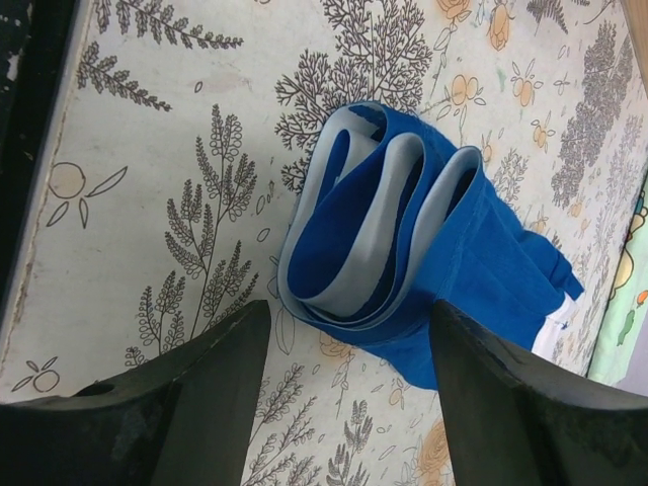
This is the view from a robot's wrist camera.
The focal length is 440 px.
How far does point 102,232 lie from the point of view of this shot? In inches, please. Answer in JSON. -> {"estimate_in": 4.5}
How far does point 124,168 lie from the point of view of this shot? In inches, please. Answer in JSON. -> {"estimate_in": 4.5}
How far does point 528,49 lie from the point of view of this shot? In inches, please. Answer in JSON. -> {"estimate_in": 8.5}
